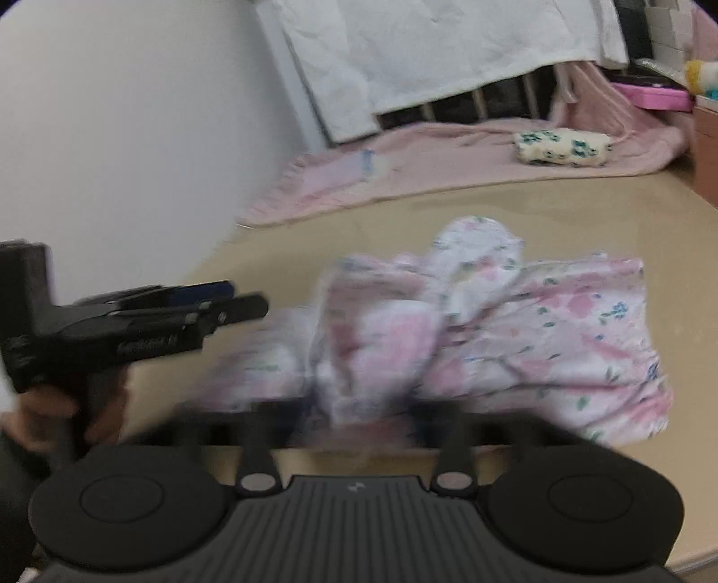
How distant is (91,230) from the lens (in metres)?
0.388

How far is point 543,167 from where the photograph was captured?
423mm

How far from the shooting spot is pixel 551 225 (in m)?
0.315

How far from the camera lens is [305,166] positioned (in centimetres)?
79.9

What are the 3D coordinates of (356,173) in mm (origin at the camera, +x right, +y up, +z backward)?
(-3, 243, -585)

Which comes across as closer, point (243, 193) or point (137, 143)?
point (137, 143)

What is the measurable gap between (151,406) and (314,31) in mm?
782

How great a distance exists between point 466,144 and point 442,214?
1.034 ft

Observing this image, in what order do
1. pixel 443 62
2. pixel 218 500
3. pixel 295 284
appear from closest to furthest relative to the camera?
1. pixel 218 500
2. pixel 295 284
3. pixel 443 62

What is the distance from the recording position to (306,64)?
62.1cm

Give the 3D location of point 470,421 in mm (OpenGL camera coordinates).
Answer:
(29, -29, -79)

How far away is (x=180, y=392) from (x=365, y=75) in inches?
28.00

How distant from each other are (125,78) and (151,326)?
0.577 m

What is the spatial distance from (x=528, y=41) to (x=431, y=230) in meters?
0.487

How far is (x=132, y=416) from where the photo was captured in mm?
287

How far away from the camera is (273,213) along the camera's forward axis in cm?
64.6

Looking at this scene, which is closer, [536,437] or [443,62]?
[536,437]

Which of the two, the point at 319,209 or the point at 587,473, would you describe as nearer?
the point at 587,473

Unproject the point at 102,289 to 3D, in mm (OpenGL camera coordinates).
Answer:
(-395, 27, -410)

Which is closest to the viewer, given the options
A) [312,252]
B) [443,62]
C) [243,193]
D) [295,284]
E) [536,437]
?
[536,437]

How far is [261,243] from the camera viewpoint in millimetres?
559

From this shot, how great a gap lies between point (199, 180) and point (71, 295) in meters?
0.345

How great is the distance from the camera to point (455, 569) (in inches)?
1.45
